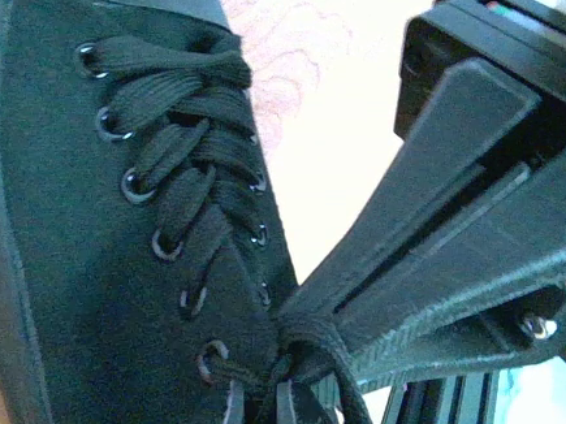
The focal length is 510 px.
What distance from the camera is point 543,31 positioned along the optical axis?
0.116 m

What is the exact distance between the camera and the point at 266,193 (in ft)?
0.451

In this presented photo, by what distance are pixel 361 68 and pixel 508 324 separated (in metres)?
0.234

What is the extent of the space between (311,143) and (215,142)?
13.4cm

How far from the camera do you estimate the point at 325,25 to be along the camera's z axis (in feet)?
1.007

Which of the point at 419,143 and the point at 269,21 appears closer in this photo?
the point at 419,143

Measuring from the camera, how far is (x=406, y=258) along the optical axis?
0.096 m

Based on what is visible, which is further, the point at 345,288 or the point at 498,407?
the point at 498,407

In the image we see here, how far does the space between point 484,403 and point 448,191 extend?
0.259m

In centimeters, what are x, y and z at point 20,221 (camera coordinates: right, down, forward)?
(-5.8, 0.2, 10.9)

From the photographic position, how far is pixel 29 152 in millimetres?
114

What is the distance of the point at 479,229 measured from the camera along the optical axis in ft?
0.302

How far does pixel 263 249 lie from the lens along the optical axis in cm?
12.7

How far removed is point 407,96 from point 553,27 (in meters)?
0.037

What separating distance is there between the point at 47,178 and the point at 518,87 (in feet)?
0.338

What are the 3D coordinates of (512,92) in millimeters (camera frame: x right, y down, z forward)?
(45, -24, 104)

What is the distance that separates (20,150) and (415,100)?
0.328 feet

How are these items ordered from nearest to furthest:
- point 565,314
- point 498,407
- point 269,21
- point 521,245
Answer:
point 521,245, point 565,314, point 269,21, point 498,407

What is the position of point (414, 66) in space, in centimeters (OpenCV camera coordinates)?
(3.3, -3.7, 13.3)

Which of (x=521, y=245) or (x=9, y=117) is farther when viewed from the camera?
(x=9, y=117)

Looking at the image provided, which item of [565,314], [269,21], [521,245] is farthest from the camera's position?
[269,21]

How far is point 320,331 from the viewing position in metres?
0.092

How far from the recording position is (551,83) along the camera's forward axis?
10.3cm
